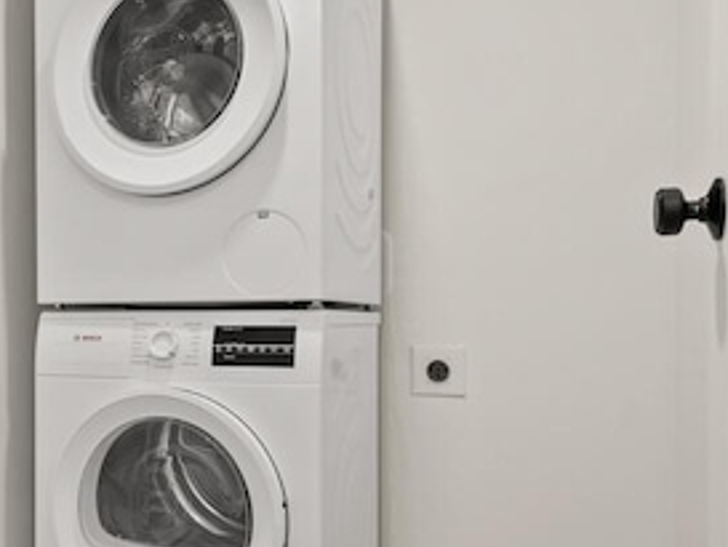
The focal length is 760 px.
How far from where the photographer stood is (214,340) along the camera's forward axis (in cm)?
136

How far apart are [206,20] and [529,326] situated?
3.38ft

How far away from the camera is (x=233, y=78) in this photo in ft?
4.95

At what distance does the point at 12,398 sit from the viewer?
159cm

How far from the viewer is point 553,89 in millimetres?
1978

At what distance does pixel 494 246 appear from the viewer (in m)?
1.97

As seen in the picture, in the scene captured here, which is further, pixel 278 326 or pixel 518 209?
pixel 518 209

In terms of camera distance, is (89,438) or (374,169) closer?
(89,438)

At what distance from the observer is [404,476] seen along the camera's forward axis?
1965 mm

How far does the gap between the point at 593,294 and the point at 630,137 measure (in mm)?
364

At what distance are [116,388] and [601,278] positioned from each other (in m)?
1.15

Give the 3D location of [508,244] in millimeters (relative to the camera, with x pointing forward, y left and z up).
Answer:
(1968, -323, 63)

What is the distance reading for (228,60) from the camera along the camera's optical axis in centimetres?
151

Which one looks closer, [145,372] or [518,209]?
[145,372]

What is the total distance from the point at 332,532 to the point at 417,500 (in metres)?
0.63

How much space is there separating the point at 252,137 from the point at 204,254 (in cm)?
23

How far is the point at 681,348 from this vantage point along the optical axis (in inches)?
71.7

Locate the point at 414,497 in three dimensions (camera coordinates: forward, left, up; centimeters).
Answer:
(196, -12, -57)

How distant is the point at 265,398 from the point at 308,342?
0.12m

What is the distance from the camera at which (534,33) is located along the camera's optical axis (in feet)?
6.55

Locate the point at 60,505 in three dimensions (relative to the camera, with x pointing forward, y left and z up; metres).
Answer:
(1.36, 0.59, -0.45)
